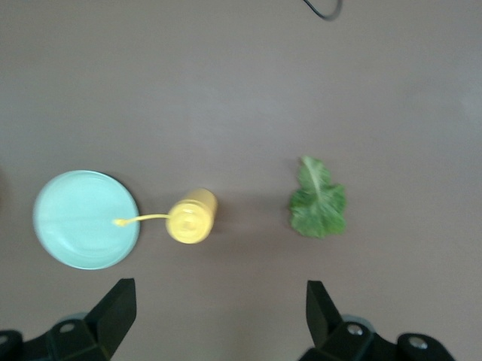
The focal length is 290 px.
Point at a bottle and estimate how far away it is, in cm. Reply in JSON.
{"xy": [192, 217], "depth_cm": 41.8}
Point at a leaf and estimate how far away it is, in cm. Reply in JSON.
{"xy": [318, 206], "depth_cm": 57.7}
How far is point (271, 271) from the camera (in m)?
0.608
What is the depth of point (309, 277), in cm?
61.1
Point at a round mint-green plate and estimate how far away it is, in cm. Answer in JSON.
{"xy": [86, 219], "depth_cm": 58.2}
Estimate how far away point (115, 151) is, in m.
0.576
